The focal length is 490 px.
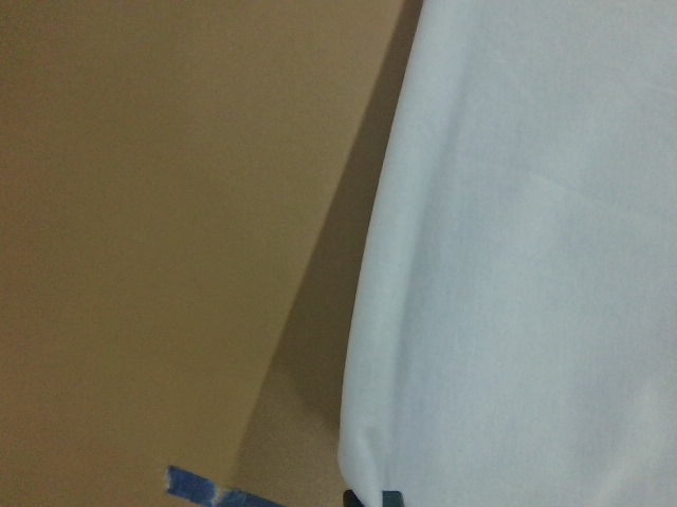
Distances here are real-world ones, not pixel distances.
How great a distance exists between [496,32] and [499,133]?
0.137 ft

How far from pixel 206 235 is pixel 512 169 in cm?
12.6

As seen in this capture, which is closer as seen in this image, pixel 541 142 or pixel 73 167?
pixel 73 167

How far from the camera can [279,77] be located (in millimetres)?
191

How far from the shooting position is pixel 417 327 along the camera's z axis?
0.624 ft

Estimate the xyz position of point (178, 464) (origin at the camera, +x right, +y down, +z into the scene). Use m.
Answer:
(-0.061, 0.080, 0.188)

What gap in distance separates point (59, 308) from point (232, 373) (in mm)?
68

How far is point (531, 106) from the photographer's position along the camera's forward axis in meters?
0.203

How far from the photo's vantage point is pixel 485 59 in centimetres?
20.1

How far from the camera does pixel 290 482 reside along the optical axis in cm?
19.3

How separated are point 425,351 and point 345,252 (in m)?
0.049

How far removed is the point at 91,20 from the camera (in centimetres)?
18.2

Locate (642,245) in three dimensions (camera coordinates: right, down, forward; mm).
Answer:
(130, -5, 210)

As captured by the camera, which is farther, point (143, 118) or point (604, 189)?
point (604, 189)

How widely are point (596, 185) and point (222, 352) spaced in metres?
0.168

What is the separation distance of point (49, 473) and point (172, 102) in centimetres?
14.6

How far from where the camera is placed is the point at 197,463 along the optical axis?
0.189 meters

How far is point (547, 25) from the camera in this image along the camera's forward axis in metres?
0.204

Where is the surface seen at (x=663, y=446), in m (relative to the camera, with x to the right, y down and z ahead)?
(0.140, 0.082, 0.210)

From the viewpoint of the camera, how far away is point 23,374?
7.09 inches
